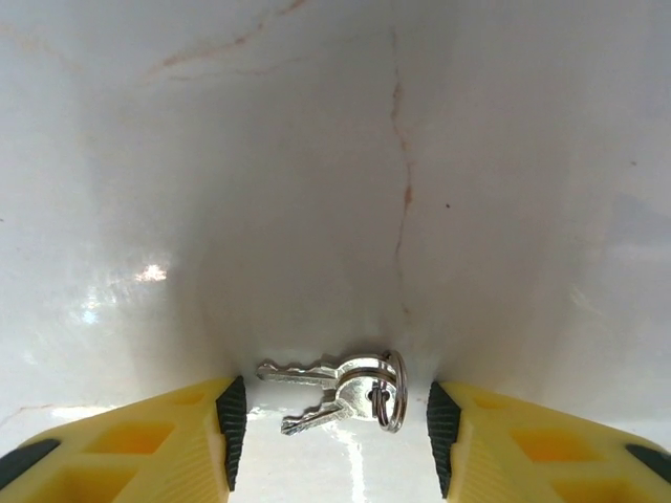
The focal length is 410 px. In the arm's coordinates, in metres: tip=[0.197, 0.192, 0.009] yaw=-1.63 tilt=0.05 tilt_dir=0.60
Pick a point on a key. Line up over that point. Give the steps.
Key: at (316, 371)
Spot straight below the gripper: (339, 398)
Offset right in the picture: about -0.006 m
Offset up in the picture: about 0.009 m
Picture right, in the arm's axes = (cos(yaw), sin(yaw)) = (cos(-1.63), sin(-1.63)) = (-0.059, -0.998)
Picture up, in the arm's axes = (-sin(yaw), cos(yaw)) = (0.998, -0.059)
Move = offset right * picture right + offset up * picture up = -0.006 * (-0.059, -0.998) + 0.009 * (0.998, -0.059) = (0.009, 0.005) m
Target = tip + move = (0.197, 0.192) + (0.009, 0.005) = (0.206, 0.197) m
Distance to move = sqrt(0.009^2 + 0.005^2) = 0.010 m
Lined up before moving (within 0.02 m)? 0.010 < 0.02, so yes
